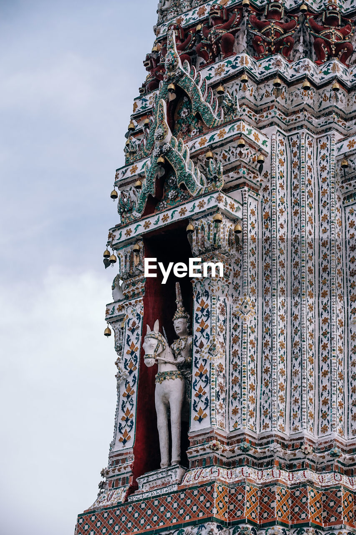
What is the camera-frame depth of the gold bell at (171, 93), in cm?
1596.9
